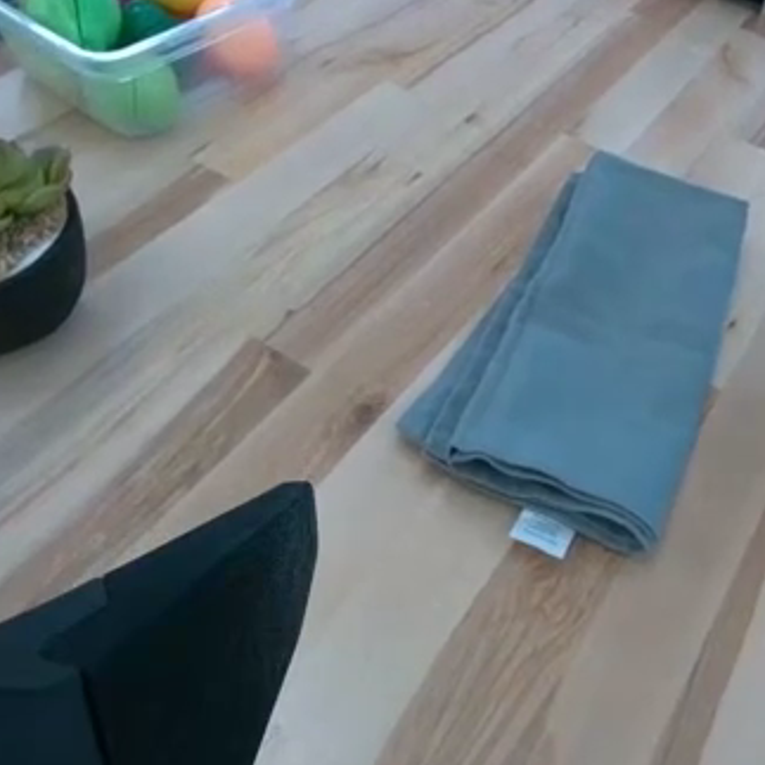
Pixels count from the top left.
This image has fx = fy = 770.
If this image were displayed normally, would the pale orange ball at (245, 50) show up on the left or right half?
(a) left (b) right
(a) left
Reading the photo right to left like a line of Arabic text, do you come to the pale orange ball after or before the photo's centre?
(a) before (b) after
(b) after
